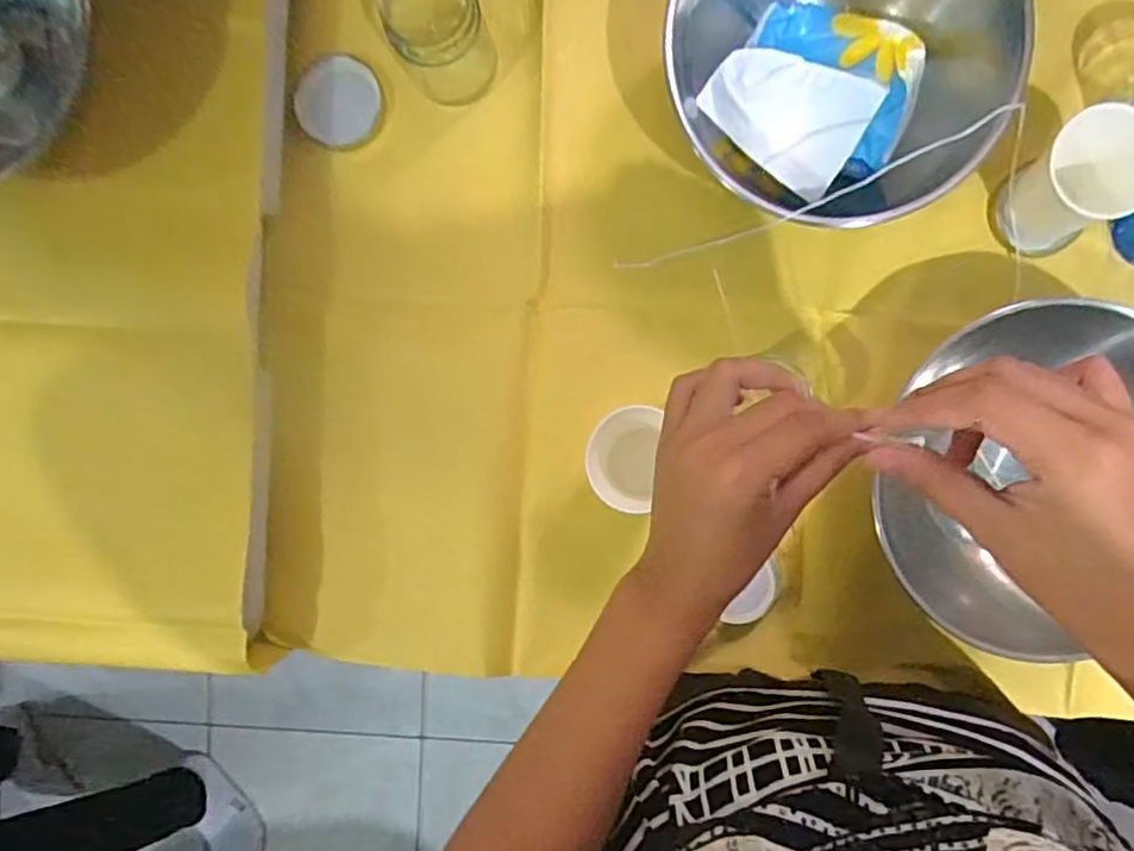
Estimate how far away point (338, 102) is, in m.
0.568
